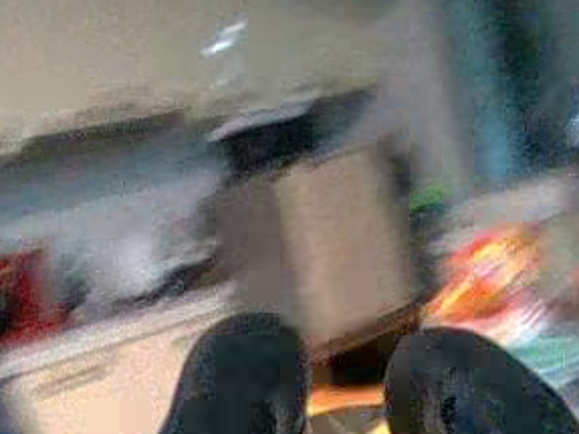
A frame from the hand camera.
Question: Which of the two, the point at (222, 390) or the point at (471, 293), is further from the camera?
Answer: the point at (471, 293)

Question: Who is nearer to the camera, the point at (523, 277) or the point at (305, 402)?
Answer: the point at (305, 402)

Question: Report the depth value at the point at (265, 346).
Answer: roughly 3.4 inches

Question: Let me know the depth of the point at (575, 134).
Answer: roughly 27.4 inches

